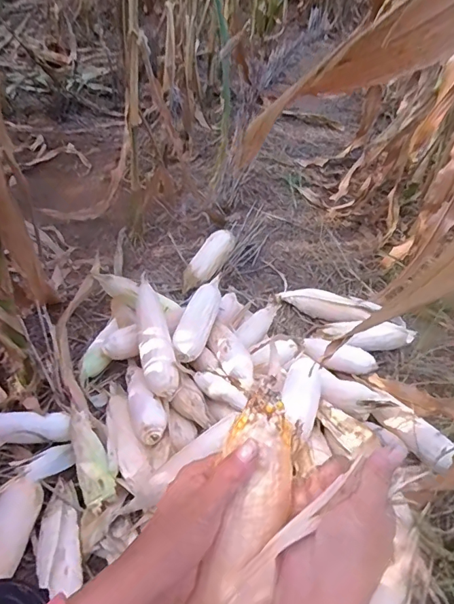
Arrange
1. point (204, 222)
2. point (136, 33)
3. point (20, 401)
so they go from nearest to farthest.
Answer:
point (20, 401) → point (136, 33) → point (204, 222)

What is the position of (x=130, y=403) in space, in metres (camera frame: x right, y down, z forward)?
(-0.175, 0.183, 0.810)

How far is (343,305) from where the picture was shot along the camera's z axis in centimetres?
109.1

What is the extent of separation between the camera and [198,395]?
2.707 ft

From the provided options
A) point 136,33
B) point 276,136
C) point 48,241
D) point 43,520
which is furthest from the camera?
point 276,136

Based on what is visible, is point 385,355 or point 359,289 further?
point 359,289

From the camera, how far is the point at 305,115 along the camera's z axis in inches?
78.15

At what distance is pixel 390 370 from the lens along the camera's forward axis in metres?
1.00

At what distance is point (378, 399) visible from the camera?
831mm

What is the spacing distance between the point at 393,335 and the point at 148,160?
3.189ft

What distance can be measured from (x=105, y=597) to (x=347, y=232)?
4.189 ft

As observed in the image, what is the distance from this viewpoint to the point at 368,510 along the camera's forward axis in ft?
1.02

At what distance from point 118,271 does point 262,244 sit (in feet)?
1.38

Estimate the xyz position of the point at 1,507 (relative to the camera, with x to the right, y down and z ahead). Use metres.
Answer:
(-0.335, 0.305, 0.668)

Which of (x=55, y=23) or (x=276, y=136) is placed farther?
(x=55, y=23)

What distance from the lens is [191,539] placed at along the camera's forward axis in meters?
0.31

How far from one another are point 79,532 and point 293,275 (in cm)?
79.8

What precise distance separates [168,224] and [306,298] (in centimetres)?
48.1

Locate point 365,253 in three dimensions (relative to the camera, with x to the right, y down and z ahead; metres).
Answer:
(0.396, -0.140, 1.283)

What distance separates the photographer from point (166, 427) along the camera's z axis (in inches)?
30.41

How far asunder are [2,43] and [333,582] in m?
2.43

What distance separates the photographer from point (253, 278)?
47.03 inches
